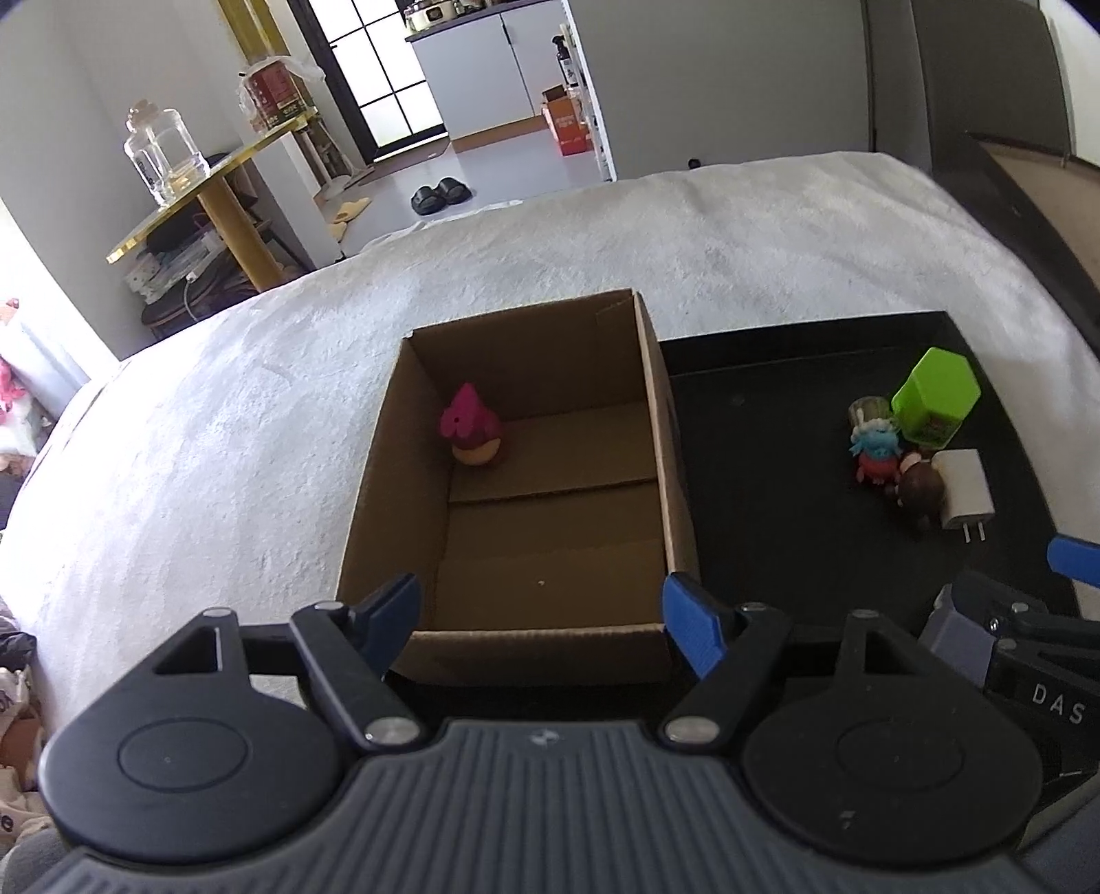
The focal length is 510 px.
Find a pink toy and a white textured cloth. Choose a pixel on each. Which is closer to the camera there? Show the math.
Pink toy: pixel (467, 423), depth ≈ 29.3 cm
White textured cloth: pixel (189, 485), depth ≈ 47.7 cm
Compare the depths: 29.3 < 47.7
Answer: pink toy
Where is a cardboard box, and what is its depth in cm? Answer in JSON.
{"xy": [540, 557], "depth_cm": 29.7}
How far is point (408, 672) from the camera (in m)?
0.233
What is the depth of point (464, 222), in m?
0.664
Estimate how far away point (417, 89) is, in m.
2.402
